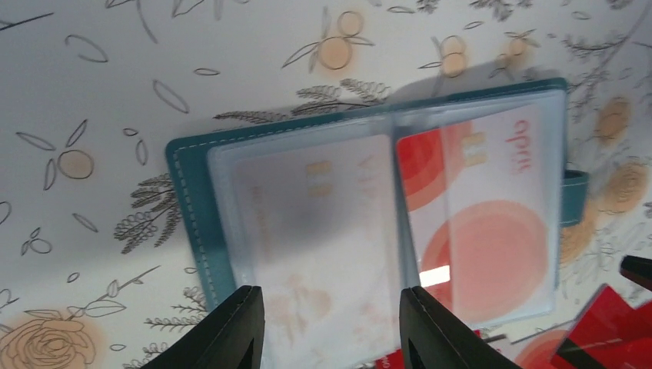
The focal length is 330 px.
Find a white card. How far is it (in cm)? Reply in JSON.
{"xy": [315, 191], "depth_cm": 12.1}
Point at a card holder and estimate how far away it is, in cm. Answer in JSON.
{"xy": [267, 234], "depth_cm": 12.1}
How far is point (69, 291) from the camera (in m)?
0.107
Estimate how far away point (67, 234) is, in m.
0.103
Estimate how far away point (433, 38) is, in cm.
12.1
